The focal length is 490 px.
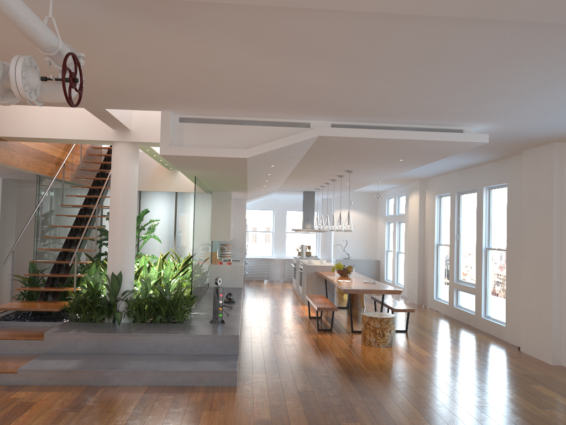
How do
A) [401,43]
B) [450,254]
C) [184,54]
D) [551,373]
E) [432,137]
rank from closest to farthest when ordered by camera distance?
[401,43], [184,54], [432,137], [551,373], [450,254]

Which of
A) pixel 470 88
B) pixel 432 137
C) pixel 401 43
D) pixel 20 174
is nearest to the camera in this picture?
pixel 401 43

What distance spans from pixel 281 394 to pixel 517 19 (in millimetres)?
3647

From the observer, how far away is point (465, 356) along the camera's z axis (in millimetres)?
6259

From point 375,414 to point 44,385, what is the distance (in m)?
3.11

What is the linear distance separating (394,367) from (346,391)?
44.4 inches

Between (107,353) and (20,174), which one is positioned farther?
(20,174)

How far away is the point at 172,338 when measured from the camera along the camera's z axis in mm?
5373

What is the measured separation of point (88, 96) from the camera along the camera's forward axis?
443 cm

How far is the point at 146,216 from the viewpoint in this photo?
10304mm

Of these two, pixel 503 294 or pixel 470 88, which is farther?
pixel 503 294

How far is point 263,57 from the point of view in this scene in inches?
131

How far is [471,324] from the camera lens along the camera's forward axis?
8323mm

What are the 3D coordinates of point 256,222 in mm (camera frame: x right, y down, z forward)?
(-822, 297, 15030)

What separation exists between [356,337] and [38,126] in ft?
16.8

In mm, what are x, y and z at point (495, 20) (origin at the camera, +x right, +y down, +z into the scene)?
(1145, -1032, 2642)

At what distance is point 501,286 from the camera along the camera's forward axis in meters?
7.54

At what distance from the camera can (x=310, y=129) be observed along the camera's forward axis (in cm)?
518

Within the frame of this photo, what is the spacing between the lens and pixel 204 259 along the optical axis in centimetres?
858

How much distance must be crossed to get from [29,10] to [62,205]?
6.29 meters

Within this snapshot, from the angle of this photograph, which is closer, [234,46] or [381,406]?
[234,46]

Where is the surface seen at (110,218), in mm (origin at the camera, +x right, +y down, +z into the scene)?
(-2129, 78, 6041)

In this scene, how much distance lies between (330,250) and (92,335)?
33.6 ft
